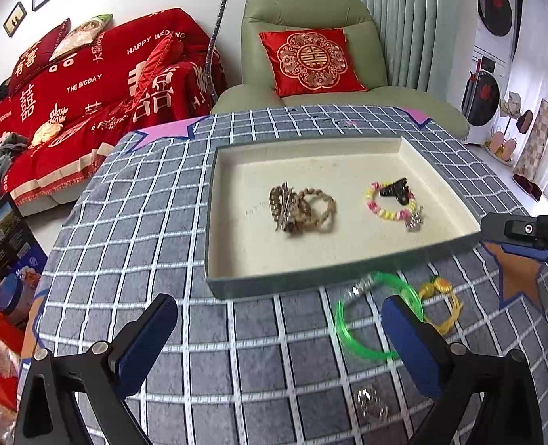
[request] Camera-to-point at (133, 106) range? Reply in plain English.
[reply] I'd estimate 0.839 meters.
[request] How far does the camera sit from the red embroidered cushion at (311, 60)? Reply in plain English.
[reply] 0.882 meters, roughly.
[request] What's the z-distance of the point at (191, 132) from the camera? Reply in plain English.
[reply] The camera is 0.443 meters from the point at (191, 132).
